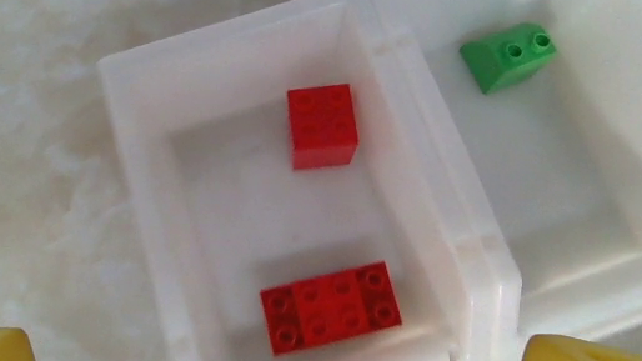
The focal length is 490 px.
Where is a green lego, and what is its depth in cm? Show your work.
Location: (500, 60)
Endpoints: (501, 32), (518, 81)
Span in pixels = √((518 − 501)² + (81 − 32)²) = 52 px
True span ≈ 2.9 cm
Distance = focal length × true span / span in pixels = 490 × 2.9 / 52 = 27.3 cm
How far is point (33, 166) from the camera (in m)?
0.282
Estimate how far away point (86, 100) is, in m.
0.291
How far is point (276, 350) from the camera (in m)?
0.233
